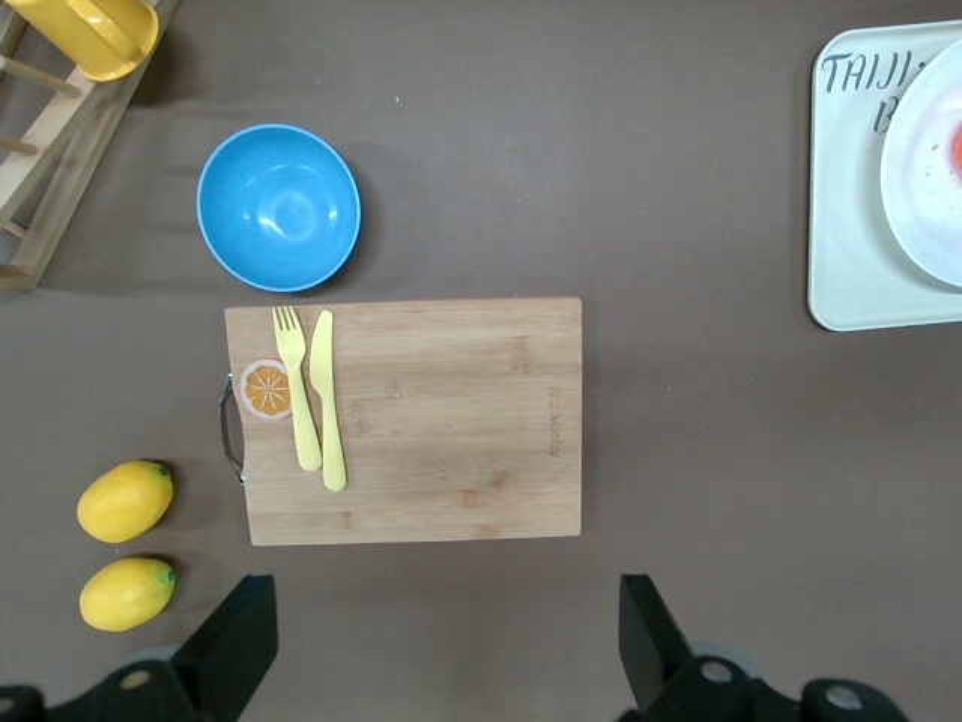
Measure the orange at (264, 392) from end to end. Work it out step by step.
Physical span ≈ 5.6 cm
Endpoints: (264, 360), (264, 418)
Apparent span = 418 - 360 = 58 px
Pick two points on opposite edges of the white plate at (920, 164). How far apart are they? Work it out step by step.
Physical span ≈ 17.1 cm
Endpoints: (921, 72), (921, 266)
Apparent span = 266 - 72 = 194 px
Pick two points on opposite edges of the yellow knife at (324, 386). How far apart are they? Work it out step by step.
Physical span ≈ 16.6 cm
Endpoints: (319, 317), (333, 489)
Apparent span = √((333 - 319)² + (489 - 317)²) = 173 px
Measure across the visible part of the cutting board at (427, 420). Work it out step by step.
Physical span ≈ 32.3 cm
Endpoints: (243, 426), (581, 416)
Apparent span = √((581 - 243)² + (426 - 416)²) = 338 px
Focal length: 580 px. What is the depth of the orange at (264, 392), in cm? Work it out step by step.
Depth = focal length × physical span / apparent span = 580 × 5.6 / 58 = 56.0 cm
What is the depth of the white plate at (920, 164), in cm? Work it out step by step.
Depth = focal length × physical span / apparent span = 580 × 17.1 / 194 = 51.1 cm
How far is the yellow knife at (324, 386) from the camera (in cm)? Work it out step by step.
Depth = focal length × physical span / apparent span = 580 × 16.6 / 173 = 55.7 cm
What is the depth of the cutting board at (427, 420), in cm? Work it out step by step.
Depth = focal length × physical span / apparent span = 580 × 32.3 / 338 = 55.4 cm
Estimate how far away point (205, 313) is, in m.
0.546
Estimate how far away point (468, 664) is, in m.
0.621
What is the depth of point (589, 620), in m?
0.614
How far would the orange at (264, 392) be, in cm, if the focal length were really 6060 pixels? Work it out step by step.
Depth = focal length × physical span / apparent span = 6060 × 5.6 / 58 = 585.1 cm
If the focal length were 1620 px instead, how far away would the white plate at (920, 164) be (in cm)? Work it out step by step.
Depth = focal length × physical span / apparent span = 1620 × 17.1 / 194 = 142.8 cm
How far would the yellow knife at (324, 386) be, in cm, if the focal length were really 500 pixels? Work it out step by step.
Depth = focal length × physical span / apparent span = 500 × 16.6 / 173 = 48.0 cm
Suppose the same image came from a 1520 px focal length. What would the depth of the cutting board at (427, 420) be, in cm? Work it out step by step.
Depth = focal length × physical span / apparent span = 1520 × 32.3 / 338 = 145.3 cm
